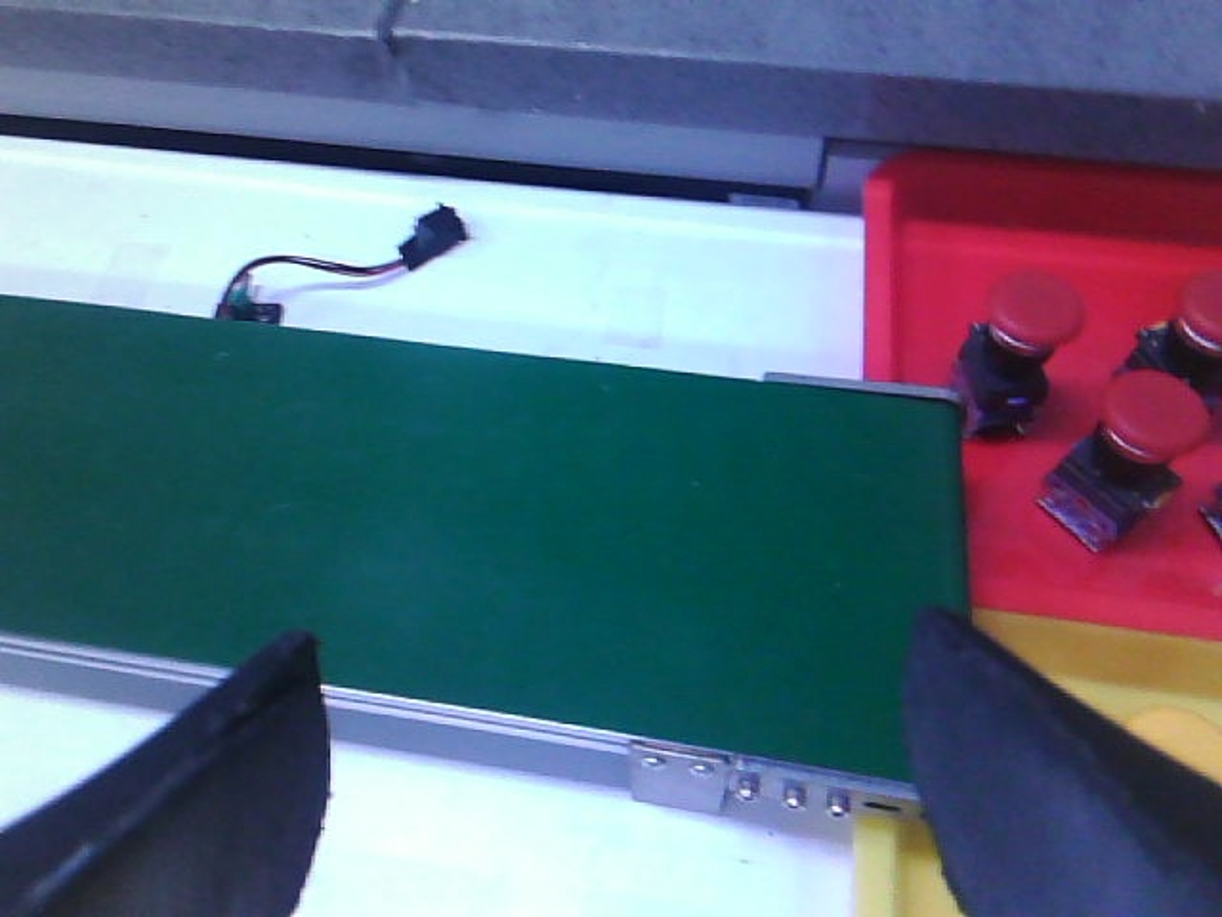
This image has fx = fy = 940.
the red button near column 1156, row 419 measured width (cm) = 3.6
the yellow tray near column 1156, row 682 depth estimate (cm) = 37.0
